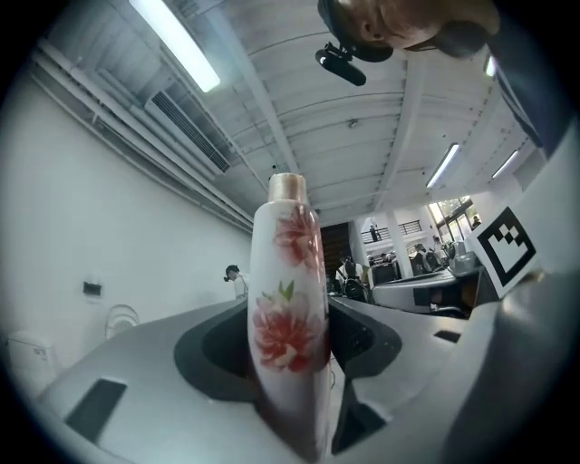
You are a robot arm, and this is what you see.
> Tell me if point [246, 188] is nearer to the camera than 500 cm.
Yes.
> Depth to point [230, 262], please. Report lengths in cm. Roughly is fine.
Roughly 266 cm.
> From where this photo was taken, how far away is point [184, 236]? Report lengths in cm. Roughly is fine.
It's 178 cm away.
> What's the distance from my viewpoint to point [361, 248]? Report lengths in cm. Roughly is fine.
Roughly 352 cm.
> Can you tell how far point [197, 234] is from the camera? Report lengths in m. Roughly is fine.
It's about 2.01 m away.
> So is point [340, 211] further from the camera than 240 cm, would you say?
Yes.
